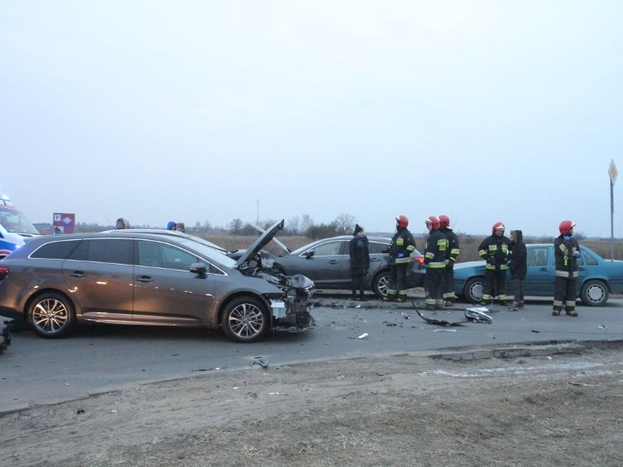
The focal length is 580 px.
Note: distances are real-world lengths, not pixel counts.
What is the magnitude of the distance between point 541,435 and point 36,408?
451cm

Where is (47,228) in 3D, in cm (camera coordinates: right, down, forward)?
(-1344, -27, 2939)

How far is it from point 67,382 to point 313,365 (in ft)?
9.23

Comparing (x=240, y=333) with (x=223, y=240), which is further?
(x=223, y=240)

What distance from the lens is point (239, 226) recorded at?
18.4m

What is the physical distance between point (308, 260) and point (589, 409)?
30.0 ft

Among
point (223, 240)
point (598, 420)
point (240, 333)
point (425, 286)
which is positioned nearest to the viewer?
point (598, 420)

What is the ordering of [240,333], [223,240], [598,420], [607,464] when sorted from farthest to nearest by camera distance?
[223,240] → [240,333] → [598,420] → [607,464]

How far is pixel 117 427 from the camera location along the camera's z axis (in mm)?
4838

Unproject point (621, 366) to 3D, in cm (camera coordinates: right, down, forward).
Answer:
(401, 172, 749)

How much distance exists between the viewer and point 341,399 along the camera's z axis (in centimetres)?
561

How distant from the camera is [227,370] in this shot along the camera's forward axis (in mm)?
6875

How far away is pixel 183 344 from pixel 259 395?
302 centimetres

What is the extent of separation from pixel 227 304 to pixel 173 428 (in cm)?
381

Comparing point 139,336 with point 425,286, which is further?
point 425,286

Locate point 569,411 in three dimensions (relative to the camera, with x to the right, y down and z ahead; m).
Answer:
(2.39, 1.66, 5.39)

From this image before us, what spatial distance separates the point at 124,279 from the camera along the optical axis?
855 cm

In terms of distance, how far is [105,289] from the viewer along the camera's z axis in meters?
8.55

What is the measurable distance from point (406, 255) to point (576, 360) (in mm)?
5482

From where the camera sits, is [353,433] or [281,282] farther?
[281,282]

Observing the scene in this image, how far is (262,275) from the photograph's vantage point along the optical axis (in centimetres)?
911

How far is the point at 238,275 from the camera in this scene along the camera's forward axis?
8.64 meters

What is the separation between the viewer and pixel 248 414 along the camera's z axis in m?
5.12
